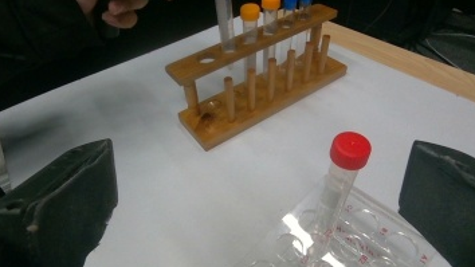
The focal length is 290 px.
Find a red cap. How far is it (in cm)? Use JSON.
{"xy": [352, 148], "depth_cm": 16.0}
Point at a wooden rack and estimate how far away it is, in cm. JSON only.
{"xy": [216, 117], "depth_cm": 36.0}
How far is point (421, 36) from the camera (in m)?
1.445
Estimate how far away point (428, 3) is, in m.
1.470
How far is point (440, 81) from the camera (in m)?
0.425
